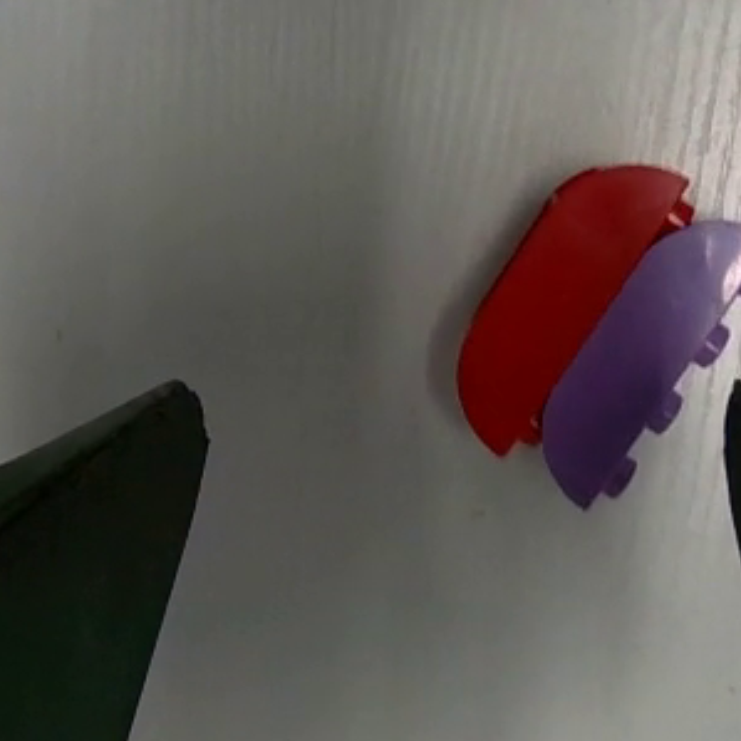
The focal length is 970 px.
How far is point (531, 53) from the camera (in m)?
0.207
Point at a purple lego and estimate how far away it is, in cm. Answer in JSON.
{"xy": [660, 328], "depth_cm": 18.3}
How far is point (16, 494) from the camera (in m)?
0.098
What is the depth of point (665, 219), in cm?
18.3
